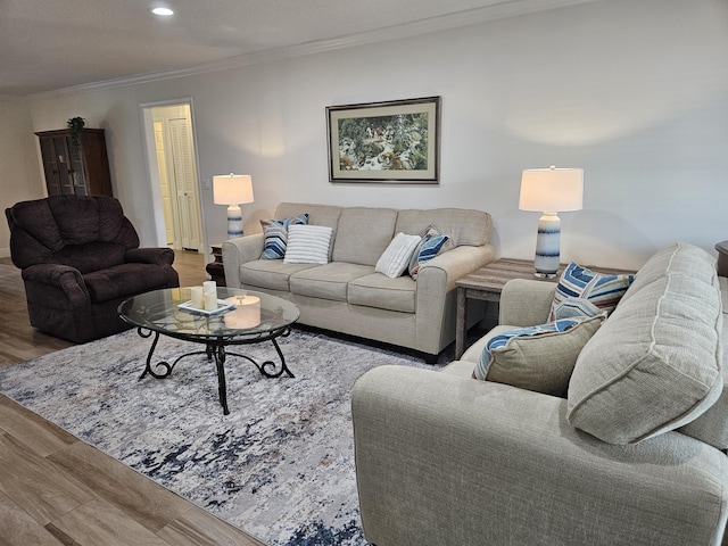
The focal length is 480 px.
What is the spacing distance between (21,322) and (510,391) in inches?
174

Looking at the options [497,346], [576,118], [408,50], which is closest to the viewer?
[497,346]

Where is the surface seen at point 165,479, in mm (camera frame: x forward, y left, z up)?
(2066, 846, -880)

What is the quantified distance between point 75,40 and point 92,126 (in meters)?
2.74

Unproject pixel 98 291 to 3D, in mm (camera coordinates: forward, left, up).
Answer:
(3623, 1985, -140)

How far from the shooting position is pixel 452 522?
4.33 feet

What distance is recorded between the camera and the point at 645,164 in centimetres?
306

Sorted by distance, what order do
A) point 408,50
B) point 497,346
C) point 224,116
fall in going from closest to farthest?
point 497,346 → point 408,50 → point 224,116

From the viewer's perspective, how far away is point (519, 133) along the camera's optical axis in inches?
136

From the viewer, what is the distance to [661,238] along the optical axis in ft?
10.2

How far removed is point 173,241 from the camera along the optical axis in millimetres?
7367

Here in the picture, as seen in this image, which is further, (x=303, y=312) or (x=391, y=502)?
(x=303, y=312)

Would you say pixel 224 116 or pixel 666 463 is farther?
pixel 224 116

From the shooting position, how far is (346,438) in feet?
7.70

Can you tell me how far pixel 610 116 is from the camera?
3123 millimetres

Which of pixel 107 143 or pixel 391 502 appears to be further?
pixel 107 143

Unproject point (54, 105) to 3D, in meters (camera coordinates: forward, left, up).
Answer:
(6.86, 4.39, 2.37)

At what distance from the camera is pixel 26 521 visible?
1826 mm

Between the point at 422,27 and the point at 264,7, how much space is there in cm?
119

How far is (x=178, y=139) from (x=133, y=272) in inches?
137

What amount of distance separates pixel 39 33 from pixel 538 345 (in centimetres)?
436

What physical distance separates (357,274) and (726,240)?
2.29 meters

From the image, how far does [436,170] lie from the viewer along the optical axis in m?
3.86
